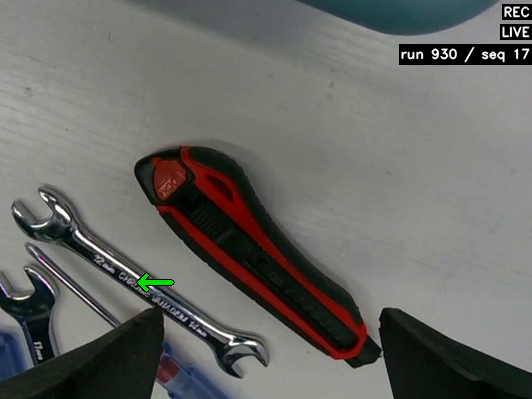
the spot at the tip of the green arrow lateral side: left
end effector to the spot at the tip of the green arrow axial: 1.7 inches
